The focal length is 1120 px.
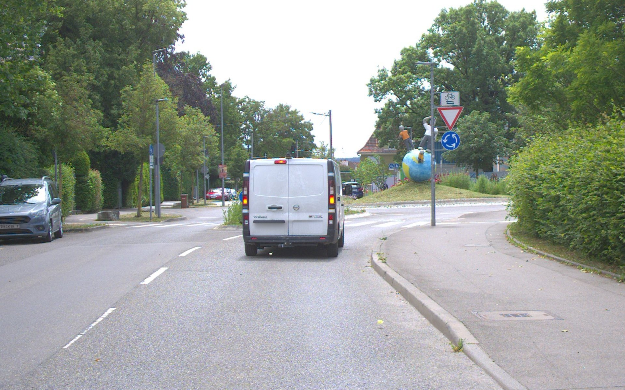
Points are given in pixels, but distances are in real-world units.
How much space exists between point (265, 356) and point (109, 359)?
1325 mm

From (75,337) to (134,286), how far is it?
4.91 meters

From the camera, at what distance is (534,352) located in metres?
9.46

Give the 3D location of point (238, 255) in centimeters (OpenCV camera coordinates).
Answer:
(-145, 129, 2247)

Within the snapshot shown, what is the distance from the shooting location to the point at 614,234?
16.6m

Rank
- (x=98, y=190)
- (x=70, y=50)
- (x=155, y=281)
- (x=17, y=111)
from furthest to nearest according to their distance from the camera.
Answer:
(x=70, y=50) → (x=98, y=190) → (x=17, y=111) → (x=155, y=281)

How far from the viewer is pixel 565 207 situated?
20513 mm

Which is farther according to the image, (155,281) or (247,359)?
(155,281)

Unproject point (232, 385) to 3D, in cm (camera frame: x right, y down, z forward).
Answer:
(-58, 144, 831)

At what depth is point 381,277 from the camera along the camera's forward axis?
1770 cm

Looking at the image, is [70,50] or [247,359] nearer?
[247,359]

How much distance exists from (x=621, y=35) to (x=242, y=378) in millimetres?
17955

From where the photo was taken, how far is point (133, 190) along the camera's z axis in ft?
243

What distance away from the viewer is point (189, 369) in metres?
8.98

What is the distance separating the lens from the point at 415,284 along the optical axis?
1515 cm

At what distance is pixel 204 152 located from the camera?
7533 centimetres

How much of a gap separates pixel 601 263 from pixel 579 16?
11335mm

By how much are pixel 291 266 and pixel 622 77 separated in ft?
30.2

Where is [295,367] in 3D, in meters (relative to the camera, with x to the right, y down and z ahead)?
(-0.12, 1.44, 9.13)

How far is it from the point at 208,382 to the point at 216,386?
17cm

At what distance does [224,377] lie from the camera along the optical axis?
8.66 meters

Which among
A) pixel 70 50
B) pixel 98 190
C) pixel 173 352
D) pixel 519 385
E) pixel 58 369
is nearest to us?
pixel 519 385

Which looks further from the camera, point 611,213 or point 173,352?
point 611,213
